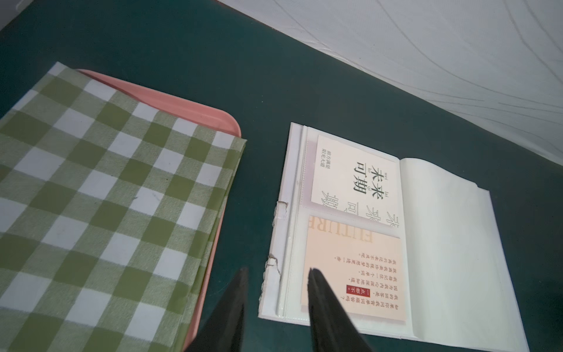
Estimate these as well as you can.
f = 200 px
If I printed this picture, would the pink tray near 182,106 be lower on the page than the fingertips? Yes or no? no
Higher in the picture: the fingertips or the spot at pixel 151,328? the fingertips
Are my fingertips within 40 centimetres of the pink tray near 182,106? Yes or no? yes
